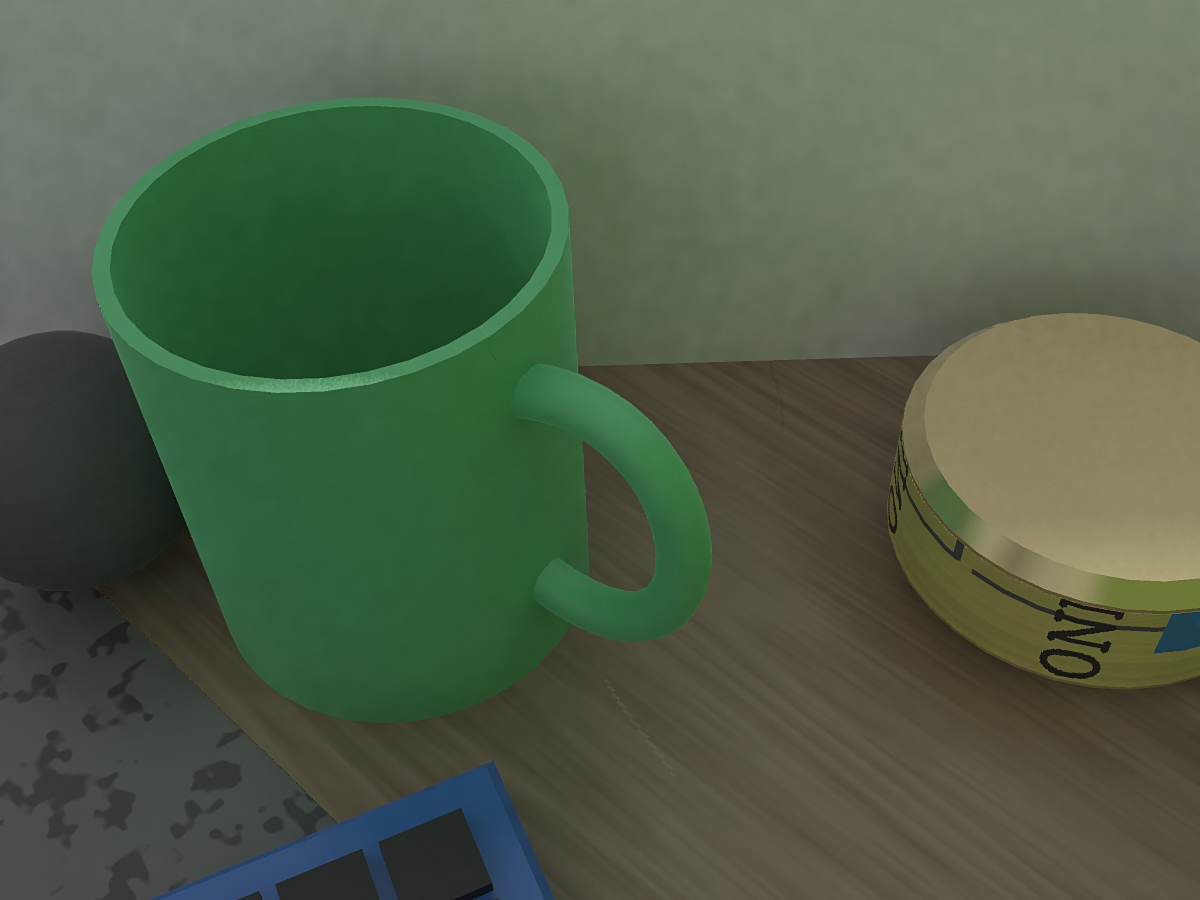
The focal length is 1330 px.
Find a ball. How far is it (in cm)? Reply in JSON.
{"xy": [77, 467], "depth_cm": 26.6}
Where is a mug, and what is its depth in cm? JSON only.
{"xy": [402, 471], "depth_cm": 22.4}
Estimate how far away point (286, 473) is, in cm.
22.1
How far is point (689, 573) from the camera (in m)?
0.233
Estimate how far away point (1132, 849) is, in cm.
25.3
